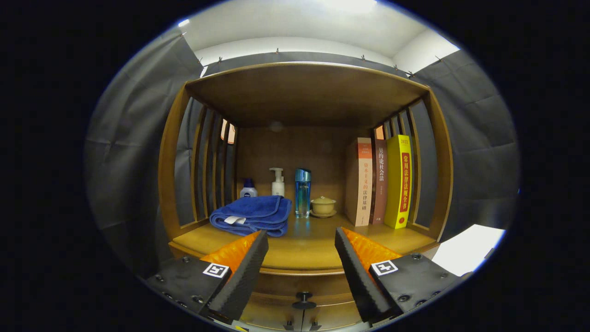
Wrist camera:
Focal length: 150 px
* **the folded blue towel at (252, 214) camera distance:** 32.5 cm
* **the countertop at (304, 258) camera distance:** 22.0 cm
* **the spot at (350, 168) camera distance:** 47.7 cm
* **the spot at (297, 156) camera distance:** 56.7 cm
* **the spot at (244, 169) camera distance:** 56.6 cm
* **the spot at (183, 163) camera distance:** 78.7 cm
